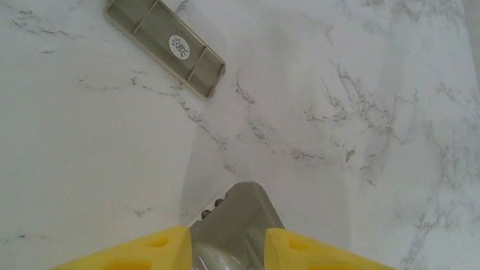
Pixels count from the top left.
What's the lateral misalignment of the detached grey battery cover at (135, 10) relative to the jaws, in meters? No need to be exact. left 0.04 meters
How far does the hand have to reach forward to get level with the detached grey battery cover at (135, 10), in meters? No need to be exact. approximately 0.07 meters
